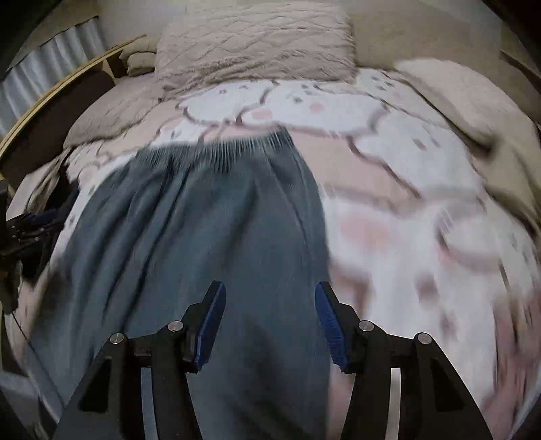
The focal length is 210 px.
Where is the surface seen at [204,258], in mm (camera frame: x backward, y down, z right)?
(-200, 27, -68)

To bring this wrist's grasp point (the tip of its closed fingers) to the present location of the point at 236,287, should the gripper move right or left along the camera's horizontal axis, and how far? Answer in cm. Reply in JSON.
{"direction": "left", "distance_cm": 3.3}

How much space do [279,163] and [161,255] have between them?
171 mm

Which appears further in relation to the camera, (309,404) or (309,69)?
(309,69)

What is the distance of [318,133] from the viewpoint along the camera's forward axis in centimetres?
29.7

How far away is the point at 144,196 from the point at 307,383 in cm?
29.1

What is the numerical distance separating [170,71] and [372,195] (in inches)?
28.76

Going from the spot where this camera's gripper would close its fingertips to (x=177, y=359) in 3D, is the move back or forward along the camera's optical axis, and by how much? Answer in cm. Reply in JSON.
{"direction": "back", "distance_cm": 7.3}

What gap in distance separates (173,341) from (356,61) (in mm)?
768

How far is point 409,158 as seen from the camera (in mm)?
245

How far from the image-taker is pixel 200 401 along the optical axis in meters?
0.13

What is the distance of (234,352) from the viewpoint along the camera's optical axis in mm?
150

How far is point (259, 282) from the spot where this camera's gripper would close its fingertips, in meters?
0.05

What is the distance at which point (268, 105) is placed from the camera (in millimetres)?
373

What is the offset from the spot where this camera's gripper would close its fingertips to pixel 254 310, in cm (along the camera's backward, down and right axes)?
(-3.8, 3.0, -1.6)

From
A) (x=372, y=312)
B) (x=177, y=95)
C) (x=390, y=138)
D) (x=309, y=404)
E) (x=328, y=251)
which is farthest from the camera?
(x=177, y=95)

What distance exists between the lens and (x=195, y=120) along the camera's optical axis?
0.39 m

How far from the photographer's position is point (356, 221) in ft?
0.68

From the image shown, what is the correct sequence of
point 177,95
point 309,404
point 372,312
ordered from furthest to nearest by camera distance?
point 177,95 → point 372,312 → point 309,404

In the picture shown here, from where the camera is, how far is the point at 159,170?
0.27 metres

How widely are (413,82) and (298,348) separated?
25.33 inches

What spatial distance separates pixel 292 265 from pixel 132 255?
0.611ft

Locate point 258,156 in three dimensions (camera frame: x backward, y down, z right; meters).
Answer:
(-0.242, -0.092, -0.017)

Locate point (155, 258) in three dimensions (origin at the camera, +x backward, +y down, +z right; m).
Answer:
(-0.205, 0.030, -0.131)

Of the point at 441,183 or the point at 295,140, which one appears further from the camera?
the point at 295,140

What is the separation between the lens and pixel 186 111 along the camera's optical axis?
0.43 meters
